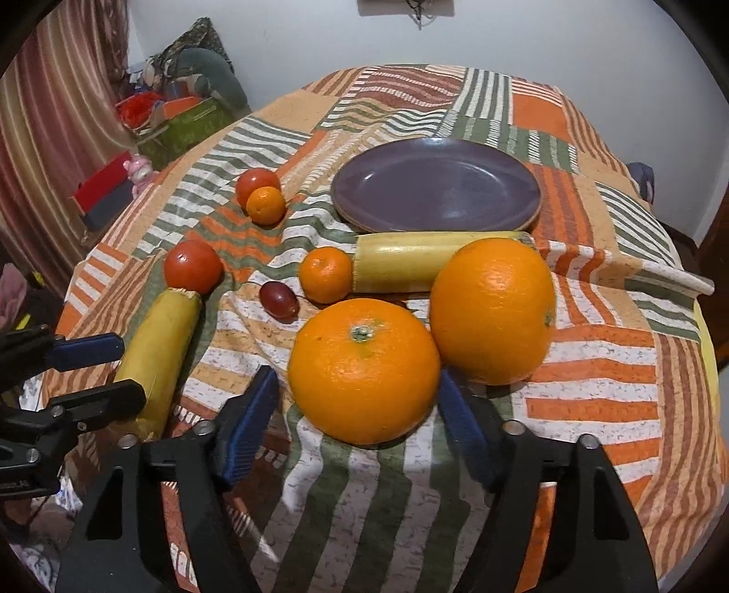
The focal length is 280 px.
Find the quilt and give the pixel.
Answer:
(592, 388)

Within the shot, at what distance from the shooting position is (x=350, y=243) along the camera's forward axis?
0.207m

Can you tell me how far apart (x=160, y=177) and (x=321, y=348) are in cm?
40.0

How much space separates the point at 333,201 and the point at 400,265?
0.370 ft

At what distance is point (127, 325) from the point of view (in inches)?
7.26

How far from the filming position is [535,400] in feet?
0.353

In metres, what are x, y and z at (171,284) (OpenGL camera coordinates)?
(-0.133, 0.013, -0.172)

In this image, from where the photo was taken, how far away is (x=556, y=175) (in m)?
0.244

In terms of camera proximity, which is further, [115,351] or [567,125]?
[567,125]

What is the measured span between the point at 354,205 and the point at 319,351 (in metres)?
0.163

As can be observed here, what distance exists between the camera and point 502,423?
7.4 centimetres

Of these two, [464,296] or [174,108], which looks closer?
[464,296]

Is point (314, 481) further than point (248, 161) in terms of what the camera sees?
No

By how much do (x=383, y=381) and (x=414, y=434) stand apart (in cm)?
3.8

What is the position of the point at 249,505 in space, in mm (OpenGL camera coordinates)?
(-43, -82, -87)

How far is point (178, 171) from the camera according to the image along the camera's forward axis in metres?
0.312

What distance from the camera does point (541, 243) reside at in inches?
6.34

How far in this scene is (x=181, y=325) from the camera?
0.497ft
